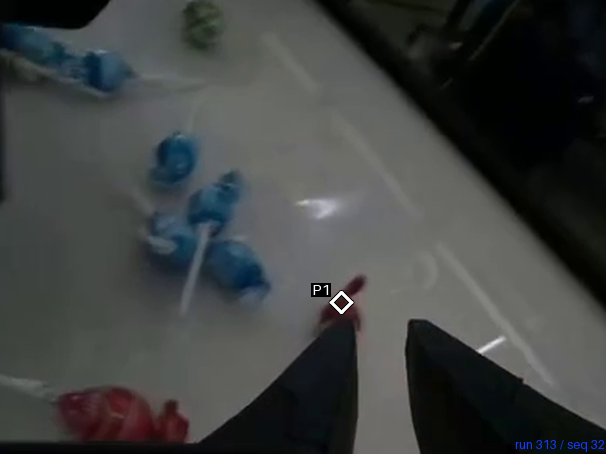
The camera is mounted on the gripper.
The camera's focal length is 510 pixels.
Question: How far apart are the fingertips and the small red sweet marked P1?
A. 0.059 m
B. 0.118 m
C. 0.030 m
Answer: B

